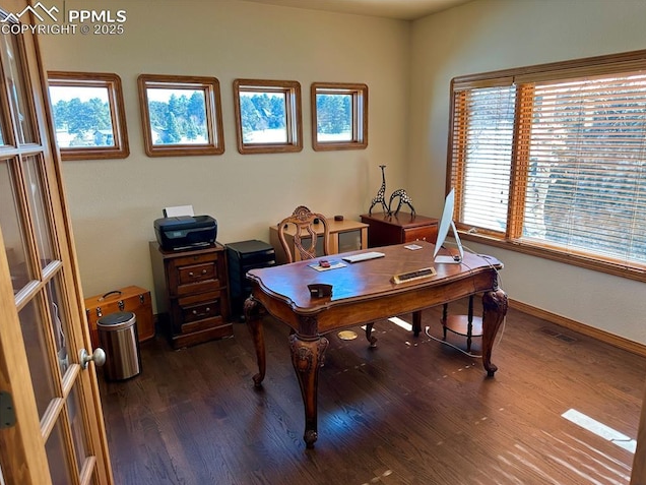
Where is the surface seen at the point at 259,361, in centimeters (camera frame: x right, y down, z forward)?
(-41, 76, 277)

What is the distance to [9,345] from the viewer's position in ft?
2.48

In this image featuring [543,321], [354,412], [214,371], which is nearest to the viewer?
[354,412]

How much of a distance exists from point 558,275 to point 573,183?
2.48 feet

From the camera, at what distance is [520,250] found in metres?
3.81

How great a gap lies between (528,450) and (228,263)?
2.62m

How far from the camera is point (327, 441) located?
2.27 metres

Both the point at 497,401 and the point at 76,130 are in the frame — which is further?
the point at 76,130

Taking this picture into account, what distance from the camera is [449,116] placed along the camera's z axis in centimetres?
432

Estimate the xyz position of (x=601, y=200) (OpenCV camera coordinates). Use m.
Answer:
(2.07, -0.31, 3.20)

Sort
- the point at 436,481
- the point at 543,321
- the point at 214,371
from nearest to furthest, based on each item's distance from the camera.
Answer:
the point at 436,481 < the point at 214,371 < the point at 543,321

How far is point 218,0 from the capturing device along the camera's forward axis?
3.58m

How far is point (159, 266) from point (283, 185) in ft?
4.64

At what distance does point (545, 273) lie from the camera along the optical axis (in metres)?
3.65

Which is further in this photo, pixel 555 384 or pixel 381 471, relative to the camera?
pixel 555 384

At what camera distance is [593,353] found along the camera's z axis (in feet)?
10.2

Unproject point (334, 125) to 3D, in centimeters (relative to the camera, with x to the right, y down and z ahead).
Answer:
(12, -121, 448)

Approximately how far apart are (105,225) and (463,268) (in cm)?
277

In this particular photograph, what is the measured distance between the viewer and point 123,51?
330 cm

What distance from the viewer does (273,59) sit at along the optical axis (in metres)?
3.92

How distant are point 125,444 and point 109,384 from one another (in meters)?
0.70

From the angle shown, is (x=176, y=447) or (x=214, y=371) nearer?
(x=176, y=447)

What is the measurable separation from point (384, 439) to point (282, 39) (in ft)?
11.2
